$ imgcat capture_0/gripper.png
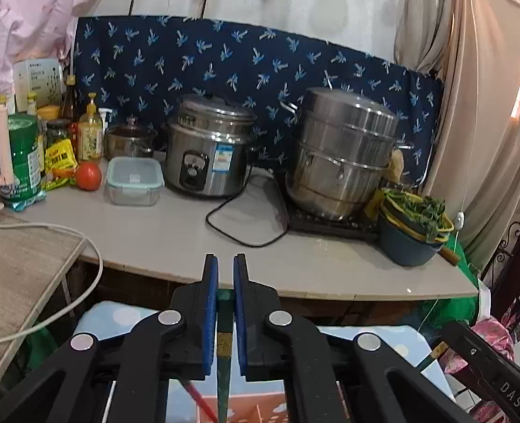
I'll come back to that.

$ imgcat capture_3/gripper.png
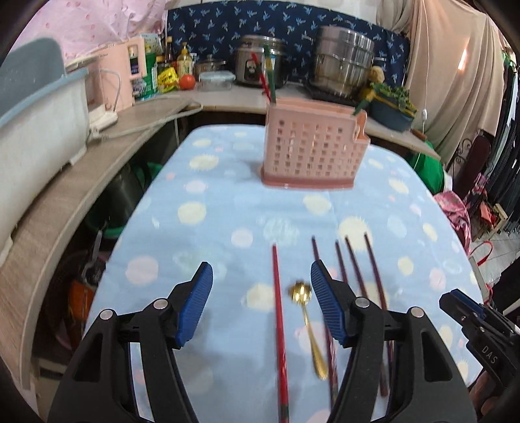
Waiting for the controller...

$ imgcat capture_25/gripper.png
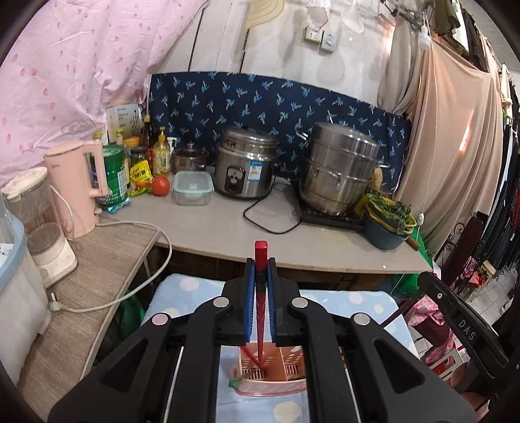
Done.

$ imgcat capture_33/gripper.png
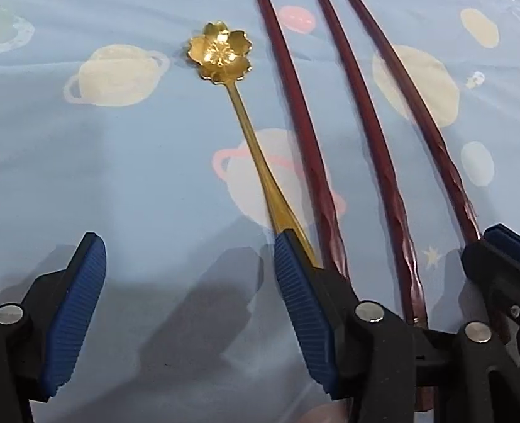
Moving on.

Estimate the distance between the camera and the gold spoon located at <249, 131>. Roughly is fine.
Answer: 15 centimeters.
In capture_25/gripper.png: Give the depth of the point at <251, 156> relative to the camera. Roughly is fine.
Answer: 70 centimeters.
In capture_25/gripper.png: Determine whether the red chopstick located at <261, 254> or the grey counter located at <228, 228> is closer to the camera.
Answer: The red chopstick.
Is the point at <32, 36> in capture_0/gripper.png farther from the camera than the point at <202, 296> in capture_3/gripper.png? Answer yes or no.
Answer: Yes.
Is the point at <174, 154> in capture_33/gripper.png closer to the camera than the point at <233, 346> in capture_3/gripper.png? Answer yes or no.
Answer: Yes.
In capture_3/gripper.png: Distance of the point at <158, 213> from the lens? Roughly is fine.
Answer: 29 centimeters.
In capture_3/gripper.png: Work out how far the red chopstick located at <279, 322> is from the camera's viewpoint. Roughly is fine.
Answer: 19 centimeters.
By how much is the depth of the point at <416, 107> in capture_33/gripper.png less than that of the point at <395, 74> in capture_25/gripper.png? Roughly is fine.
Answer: 56 centimeters.
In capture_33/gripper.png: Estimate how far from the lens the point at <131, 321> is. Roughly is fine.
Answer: 12 centimeters.
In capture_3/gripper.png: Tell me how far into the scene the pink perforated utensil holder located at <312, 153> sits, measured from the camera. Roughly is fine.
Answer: 31 centimeters.
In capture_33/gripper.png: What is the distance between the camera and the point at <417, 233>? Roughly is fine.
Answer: 16 centimeters.
